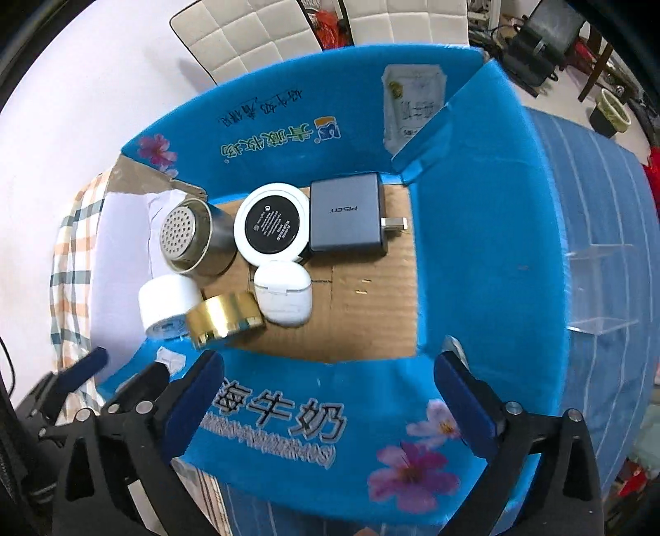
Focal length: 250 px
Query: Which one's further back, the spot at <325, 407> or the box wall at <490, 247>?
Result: the spot at <325, 407>
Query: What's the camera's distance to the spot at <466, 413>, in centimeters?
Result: approximately 7.0 cm
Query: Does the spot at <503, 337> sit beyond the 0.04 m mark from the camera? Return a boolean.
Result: true
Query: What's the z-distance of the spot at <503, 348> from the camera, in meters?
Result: approximately 0.094 m
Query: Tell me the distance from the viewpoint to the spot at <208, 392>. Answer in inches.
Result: approximately 3.4 in
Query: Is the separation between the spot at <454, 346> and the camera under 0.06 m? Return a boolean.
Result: false
